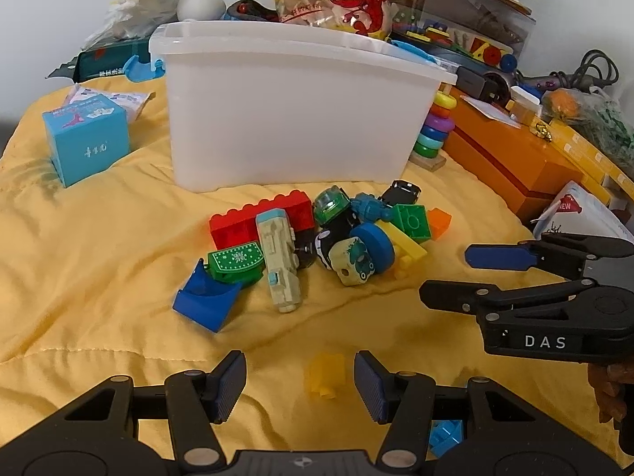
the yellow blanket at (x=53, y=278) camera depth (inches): 8
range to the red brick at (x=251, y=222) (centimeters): 23
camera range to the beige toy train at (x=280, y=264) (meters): 0.21
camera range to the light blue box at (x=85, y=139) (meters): 0.26
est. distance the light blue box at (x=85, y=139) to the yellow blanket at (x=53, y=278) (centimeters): 16
